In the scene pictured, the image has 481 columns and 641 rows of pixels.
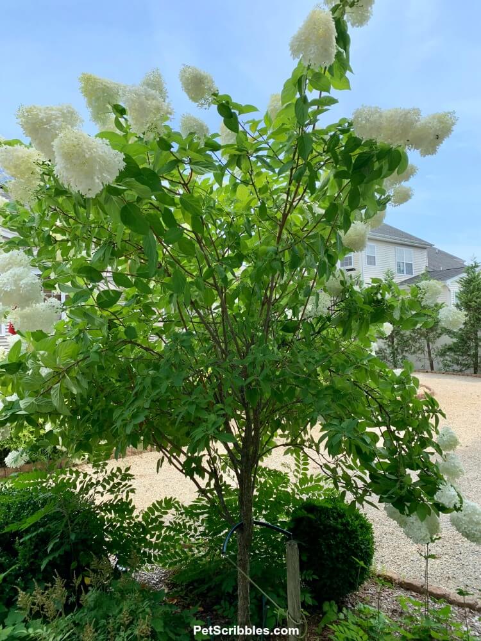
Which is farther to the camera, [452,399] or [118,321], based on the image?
[452,399]

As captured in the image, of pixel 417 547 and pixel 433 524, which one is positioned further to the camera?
pixel 417 547

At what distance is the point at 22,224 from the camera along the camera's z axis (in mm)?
1678

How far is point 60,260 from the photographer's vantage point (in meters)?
1.85

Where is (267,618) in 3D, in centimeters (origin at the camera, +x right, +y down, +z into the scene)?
(12, 133, 203)

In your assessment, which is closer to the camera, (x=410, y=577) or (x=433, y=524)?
(x=433, y=524)

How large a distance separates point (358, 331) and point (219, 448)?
3.87 metres

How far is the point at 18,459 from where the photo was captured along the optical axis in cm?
281

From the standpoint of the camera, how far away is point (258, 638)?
212 centimetres

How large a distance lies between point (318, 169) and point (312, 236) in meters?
0.20

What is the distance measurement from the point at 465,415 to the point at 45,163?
962 centimetres

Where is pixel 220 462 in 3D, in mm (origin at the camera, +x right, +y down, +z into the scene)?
(-103, 744, 2381)

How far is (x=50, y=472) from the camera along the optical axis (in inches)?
101

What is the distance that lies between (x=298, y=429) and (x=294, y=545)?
0.79 meters

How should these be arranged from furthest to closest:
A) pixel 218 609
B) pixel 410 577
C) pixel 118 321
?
pixel 410 577 > pixel 218 609 > pixel 118 321

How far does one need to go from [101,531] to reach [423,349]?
16264mm

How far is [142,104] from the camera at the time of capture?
1.17m

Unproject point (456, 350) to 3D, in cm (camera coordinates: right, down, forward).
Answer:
(749, 103, 1576)

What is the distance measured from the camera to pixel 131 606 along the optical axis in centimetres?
178

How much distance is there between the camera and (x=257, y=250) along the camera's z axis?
1578 mm

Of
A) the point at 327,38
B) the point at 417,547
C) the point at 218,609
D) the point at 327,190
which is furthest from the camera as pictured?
the point at 417,547

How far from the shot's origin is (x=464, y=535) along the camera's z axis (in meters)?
2.03

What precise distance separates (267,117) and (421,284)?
2.88 ft
